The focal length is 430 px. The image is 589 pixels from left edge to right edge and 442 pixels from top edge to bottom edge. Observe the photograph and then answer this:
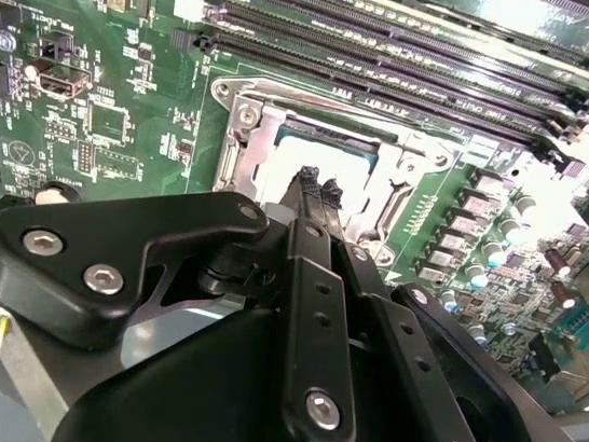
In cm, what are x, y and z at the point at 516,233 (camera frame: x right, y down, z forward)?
(9.7, 0.6, 19.0)

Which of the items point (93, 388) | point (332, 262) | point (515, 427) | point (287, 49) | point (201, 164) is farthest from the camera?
point (201, 164)

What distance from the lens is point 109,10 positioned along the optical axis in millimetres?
157

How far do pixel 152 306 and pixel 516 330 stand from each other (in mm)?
211

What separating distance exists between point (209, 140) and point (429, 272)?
0.12 m

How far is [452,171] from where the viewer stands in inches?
7.26

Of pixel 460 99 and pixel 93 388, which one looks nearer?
pixel 93 388

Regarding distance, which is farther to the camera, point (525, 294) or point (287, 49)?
point (525, 294)

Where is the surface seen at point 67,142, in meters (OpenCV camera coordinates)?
(-0.102, -0.035, 0.188)

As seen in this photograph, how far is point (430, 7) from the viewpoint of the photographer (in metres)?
0.15

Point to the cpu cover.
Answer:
[246,137]

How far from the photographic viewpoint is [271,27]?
0.505 ft

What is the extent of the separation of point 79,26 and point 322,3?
0.303 feet

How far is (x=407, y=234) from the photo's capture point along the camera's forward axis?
20.4cm

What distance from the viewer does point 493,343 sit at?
24.1 cm

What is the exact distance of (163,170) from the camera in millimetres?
193

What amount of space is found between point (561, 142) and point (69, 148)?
0.20m

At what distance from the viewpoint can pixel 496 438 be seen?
88 millimetres
